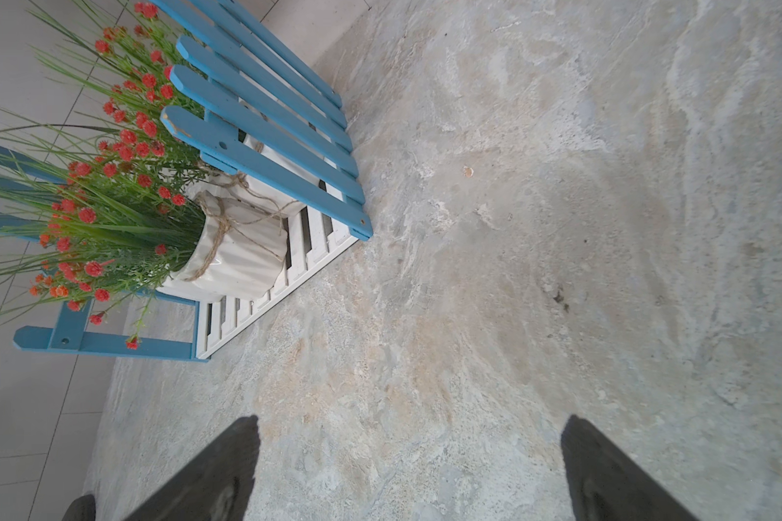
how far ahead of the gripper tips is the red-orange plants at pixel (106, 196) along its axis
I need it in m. 0.161 m.
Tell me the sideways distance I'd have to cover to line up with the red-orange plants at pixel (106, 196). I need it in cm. 22.0 cm left.
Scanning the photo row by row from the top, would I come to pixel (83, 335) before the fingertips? Yes.
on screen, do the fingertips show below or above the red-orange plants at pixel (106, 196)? Below.
